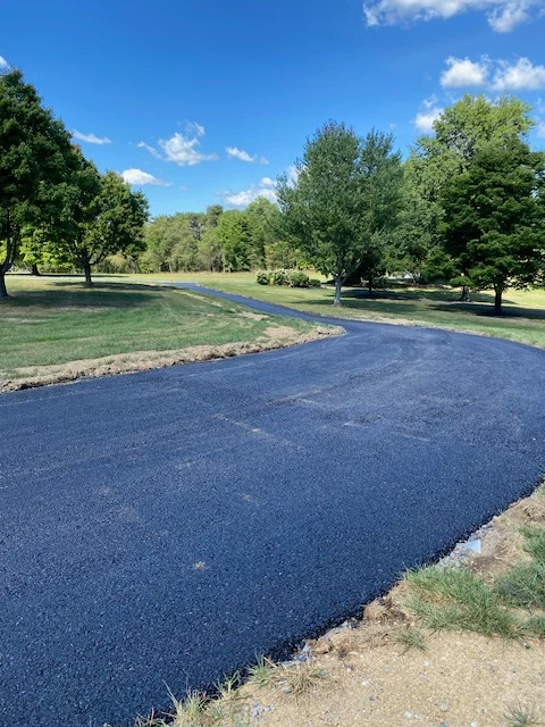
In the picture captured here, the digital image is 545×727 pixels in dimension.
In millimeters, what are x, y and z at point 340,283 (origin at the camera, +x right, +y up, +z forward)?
(3552, 4208, 24156)

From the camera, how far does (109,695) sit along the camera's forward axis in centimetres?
192

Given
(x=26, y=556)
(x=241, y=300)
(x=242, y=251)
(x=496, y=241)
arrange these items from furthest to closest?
1. (x=242, y=251)
2. (x=241, y=300)
3. (x=496, y=241)
4. (x=26, y=556)

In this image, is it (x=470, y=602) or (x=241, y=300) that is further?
(x=241, y=300)

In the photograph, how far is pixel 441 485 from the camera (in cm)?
387

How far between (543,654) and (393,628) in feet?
2.19

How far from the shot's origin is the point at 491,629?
7.36 feet

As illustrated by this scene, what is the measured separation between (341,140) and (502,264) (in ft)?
31.4

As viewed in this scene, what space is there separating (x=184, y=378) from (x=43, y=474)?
3.52 m

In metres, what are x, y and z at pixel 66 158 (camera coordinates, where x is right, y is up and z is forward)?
(-8.80, 8.75, 19.61)

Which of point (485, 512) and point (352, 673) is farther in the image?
point (485, 512)

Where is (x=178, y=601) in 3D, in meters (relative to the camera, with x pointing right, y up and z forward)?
(-0.50, -1.28, 2.47)

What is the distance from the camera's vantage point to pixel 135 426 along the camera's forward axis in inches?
201

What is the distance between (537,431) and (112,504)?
4650mm

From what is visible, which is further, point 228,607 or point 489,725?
point 228,607

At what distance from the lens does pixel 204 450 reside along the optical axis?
14.8 ft

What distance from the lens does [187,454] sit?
4395 mm

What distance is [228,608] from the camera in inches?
95.9

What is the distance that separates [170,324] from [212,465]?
10251mm

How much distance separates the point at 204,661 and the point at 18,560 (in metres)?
1.42

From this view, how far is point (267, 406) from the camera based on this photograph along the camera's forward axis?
5.96m

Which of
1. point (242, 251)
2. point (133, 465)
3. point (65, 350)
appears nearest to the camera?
point (133, 465)

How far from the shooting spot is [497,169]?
23031mm
